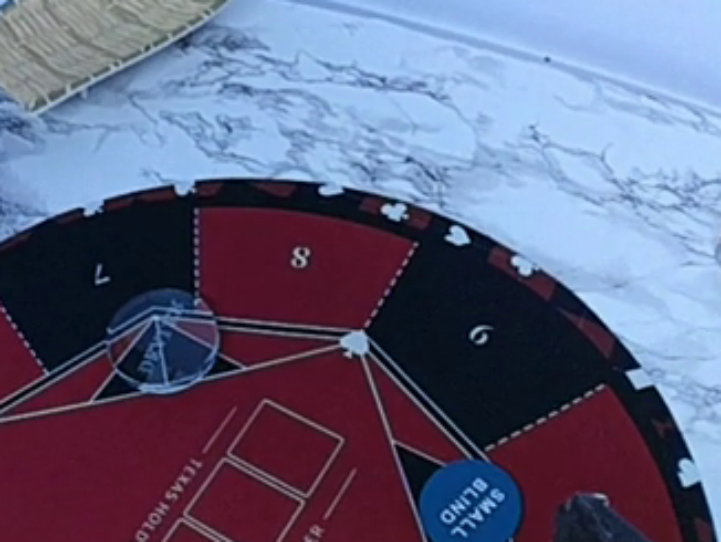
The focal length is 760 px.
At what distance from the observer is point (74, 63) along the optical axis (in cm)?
52.1

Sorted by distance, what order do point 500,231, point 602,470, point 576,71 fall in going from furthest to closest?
point 576,71, point 500,231, point 602,470

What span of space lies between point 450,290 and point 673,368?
0.13m

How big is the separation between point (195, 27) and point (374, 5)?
0.15 m

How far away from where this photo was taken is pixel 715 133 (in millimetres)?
507

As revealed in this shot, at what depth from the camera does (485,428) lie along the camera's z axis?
0.38m

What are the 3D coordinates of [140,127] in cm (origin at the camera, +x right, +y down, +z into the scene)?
(-15.1, -9.8, 50.4)

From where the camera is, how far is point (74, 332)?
40.2 cm

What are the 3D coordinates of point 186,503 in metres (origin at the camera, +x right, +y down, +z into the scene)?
(-0.080, 0.112, 0.348)

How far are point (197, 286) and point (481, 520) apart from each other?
0.20 metres

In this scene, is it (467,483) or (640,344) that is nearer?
(467,483)

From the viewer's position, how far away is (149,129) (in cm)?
50.2

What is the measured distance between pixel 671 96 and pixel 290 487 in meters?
0.39

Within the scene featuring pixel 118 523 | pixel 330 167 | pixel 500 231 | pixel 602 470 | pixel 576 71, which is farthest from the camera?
pixel 576 71

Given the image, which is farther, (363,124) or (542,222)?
(363,124)

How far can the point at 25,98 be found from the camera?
18.85 inches

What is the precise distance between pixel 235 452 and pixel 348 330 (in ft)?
0.29

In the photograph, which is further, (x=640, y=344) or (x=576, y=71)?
(x=576, y=71)

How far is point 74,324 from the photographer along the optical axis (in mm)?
406

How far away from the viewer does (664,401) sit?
15.06 inches

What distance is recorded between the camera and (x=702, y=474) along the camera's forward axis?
36.0cm

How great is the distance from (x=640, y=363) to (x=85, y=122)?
394 mm

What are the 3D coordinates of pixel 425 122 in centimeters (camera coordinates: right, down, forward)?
(4.5, -9.9, 50.8)
